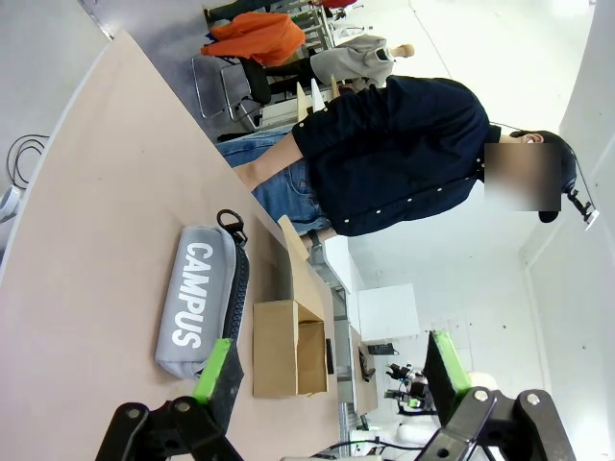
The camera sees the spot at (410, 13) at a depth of 2466 mm.
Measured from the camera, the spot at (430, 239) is 3175 mm away.
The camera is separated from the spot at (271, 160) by 840 mm.
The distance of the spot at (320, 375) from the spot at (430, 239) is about 2645 mm.
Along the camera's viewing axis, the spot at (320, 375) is 803 mm out.
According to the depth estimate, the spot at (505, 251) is 3319 mm from the camera.
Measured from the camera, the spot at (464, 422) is 77 mm away.
